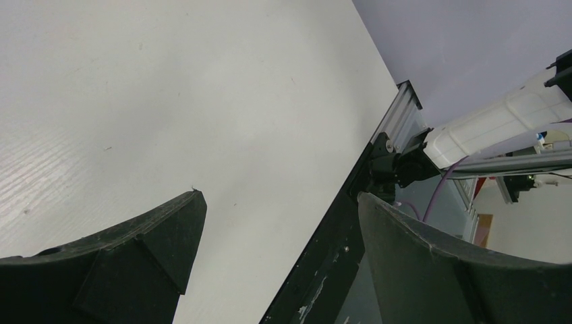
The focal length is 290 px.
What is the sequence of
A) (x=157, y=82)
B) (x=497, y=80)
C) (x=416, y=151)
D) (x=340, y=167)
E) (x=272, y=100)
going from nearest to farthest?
(x=157, y=82) < (x=272, y=100) < (x=416, y=151) < (x=340, y=167) < (x=497, y=80)

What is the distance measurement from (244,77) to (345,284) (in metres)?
0.400

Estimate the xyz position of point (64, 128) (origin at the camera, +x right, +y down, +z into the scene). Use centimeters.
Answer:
(-22.8, -3.7, 29.2)

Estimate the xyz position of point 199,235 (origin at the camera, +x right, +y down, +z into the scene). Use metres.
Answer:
(-0.044, 0.034, 0.143)

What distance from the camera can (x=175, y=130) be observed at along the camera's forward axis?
0.366 meters

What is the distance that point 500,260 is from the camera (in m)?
0.066

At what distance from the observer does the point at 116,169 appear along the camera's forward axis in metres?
0.318

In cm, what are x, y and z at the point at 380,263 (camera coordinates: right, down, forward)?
(3.5, 3.8, 11.2)

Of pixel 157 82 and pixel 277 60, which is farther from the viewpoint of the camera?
pixel 277 60

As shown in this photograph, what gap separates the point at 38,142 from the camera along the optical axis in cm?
27.8

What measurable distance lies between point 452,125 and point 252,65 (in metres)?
0.328

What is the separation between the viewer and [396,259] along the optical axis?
0.095 m

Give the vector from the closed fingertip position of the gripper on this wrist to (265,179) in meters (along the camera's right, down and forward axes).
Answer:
(-0.033, 0.005, 0.297)

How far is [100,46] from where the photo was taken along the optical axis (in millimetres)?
321

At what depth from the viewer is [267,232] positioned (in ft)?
1.440

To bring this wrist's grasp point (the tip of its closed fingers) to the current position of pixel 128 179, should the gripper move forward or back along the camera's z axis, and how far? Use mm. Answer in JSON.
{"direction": "forward", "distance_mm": 176}

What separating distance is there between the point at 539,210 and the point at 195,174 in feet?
9.486

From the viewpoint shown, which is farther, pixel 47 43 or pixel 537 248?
pixel 537 248

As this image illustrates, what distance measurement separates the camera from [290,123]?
49.2 cm

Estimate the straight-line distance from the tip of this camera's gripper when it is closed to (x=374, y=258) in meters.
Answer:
0.054

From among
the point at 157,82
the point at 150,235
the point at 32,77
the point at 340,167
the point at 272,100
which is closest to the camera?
the point at 150,235

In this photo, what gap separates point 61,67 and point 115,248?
314mm

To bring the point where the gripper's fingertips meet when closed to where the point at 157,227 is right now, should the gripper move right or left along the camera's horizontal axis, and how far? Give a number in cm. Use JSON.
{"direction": "left", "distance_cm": 3.9}

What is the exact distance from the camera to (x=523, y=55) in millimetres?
621

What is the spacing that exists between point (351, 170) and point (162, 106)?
369 mm

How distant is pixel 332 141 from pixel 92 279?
51.2 centimetres

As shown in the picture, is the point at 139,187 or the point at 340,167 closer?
the point at 139,187
